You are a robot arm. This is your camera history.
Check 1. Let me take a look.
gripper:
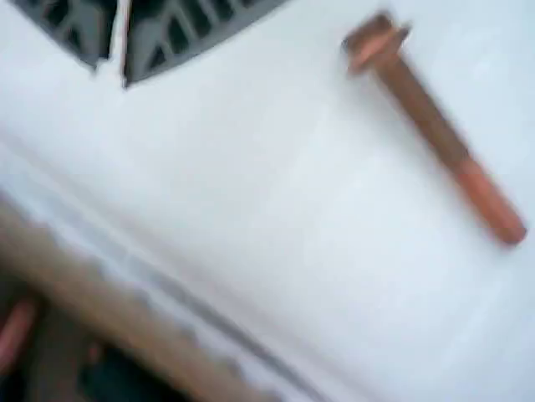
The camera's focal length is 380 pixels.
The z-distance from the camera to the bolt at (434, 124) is 258 millimeters.
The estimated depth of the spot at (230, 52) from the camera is 266 millimeters.
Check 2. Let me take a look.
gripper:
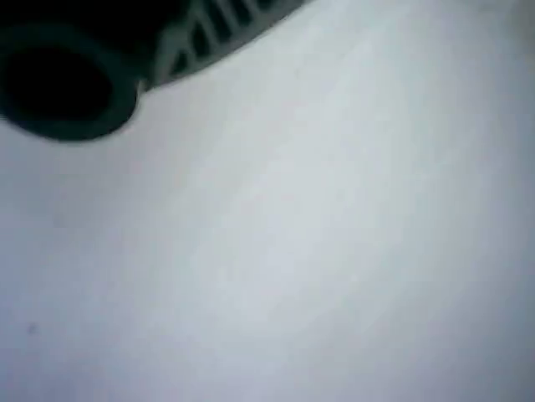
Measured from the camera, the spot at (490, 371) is 222 millimeters away.
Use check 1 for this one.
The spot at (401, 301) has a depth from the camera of 257 millimeters.
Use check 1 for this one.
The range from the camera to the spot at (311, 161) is 262 millimeters.
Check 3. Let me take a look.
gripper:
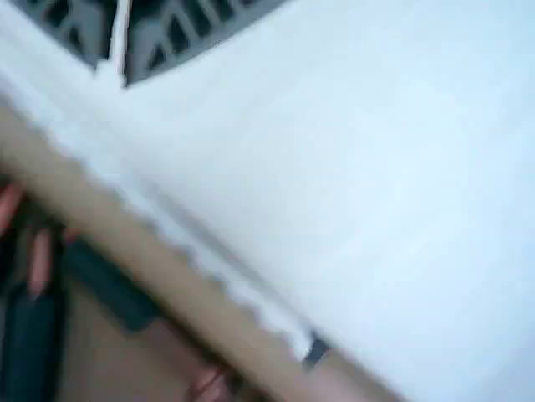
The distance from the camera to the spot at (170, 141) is 314 millimeters.
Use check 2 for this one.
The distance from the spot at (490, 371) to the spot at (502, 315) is 33 millimeters.
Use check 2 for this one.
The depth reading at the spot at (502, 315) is 232 millimeters.
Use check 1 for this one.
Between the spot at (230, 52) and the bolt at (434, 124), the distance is 149 millimeters.
